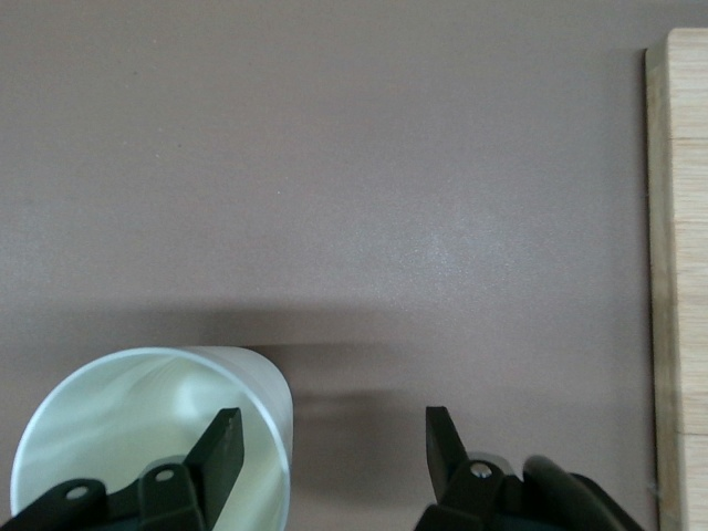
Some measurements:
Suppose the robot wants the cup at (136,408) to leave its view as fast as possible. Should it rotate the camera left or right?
Right.
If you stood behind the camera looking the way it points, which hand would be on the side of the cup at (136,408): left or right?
Left.
